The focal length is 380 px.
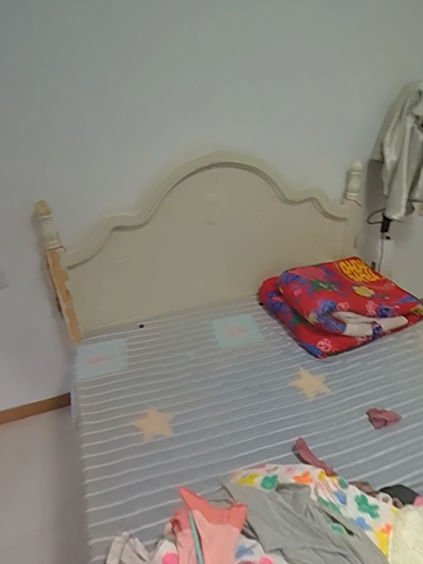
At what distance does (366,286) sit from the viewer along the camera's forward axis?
1.826m

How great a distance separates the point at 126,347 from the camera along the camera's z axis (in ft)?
5.696

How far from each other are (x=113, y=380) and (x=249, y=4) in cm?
140.6

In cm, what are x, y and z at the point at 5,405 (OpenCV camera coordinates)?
(-105.6, 63.0, 194.7)

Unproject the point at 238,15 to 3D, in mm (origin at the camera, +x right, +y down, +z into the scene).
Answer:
(82, -802, 1143)

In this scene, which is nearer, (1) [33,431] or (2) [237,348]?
(2) [237,348]

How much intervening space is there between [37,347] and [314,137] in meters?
1.691

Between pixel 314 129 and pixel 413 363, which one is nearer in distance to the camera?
pixel 413 363

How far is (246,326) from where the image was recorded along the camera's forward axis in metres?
1.850

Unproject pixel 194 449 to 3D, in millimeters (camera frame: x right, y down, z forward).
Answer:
(-57, 550, 1248)

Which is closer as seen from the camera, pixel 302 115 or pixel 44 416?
pixel 302 115

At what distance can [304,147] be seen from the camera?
1817 mm

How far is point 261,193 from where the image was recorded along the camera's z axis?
6.047 ft

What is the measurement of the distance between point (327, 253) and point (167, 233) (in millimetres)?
936

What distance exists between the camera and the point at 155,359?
5.450 ft

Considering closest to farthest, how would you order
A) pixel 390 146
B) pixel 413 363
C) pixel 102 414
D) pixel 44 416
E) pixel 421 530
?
1. pixel 421 530
2. pixel 102 414
3. pixel 413 363
4. pixel 390 146
5. pixel 44 416

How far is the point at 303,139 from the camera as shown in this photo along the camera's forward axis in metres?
1.785

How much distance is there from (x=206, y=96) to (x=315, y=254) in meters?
1.098

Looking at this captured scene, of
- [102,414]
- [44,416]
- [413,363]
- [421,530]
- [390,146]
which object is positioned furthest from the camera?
[44,416]

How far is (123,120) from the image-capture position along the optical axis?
3.565 feet

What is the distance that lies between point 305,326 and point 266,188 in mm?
692

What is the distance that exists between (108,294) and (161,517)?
40.08 inches

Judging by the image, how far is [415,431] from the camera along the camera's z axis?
1278 mm
